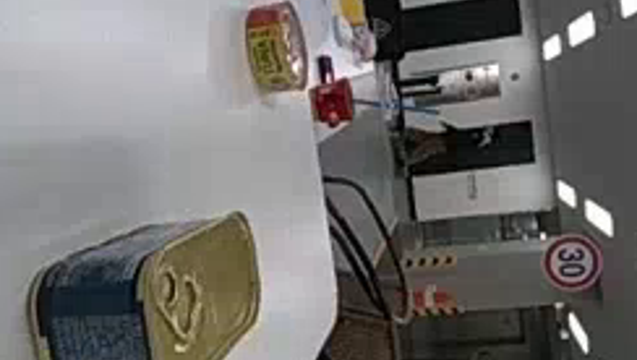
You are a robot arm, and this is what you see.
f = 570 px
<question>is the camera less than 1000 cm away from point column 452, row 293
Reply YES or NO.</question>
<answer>YES.</answer>
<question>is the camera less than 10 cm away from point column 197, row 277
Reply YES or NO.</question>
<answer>NO.</answer>
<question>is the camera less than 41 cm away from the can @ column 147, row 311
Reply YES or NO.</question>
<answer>YES.</answer>
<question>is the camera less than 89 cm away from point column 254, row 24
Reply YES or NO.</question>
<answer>YES.</answer>
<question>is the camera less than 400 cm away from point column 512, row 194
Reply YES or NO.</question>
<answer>NO.</answer>
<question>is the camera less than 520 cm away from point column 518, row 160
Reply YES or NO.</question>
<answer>NO.</answer>
